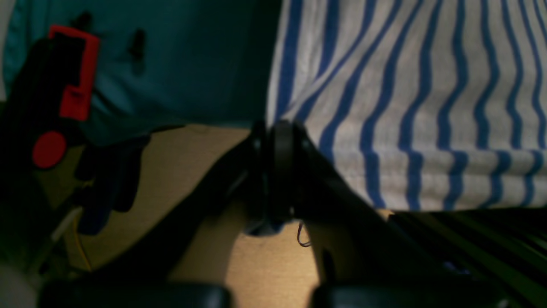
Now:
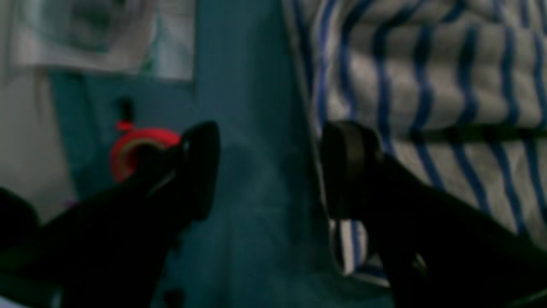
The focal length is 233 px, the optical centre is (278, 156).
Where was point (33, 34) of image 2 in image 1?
out of view
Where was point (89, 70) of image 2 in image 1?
out of view
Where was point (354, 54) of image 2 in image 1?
out of view
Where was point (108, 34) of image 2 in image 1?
out of view
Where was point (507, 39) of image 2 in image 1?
out of view
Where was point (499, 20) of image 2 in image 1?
out of view
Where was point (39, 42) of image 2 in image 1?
out of view
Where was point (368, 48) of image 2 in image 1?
out of view
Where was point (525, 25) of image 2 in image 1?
out of view
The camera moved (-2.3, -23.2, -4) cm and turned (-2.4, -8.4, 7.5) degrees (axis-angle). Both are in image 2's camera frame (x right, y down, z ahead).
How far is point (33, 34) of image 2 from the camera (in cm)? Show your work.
Match in image 1: out of view, so can't triangulate
Estimated depth ~ 13.9 cm
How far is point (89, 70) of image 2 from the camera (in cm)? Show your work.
Match in image 1: out of view, so can't triangulate
Estimated depth ~ 14.4 cm
